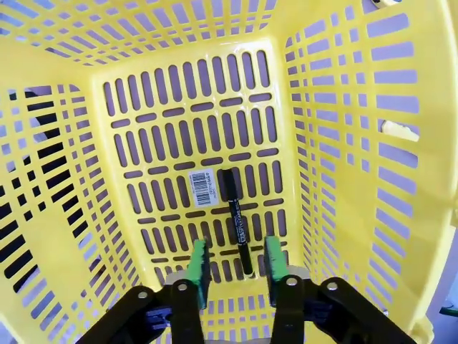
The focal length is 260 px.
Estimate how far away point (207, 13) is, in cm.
15.1
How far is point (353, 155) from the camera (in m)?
0.14
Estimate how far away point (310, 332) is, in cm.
22.4
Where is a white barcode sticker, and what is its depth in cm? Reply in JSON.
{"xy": [204, 188], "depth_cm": 25.9}
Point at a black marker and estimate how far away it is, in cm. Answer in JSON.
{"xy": [236, 224], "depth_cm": 26.0}
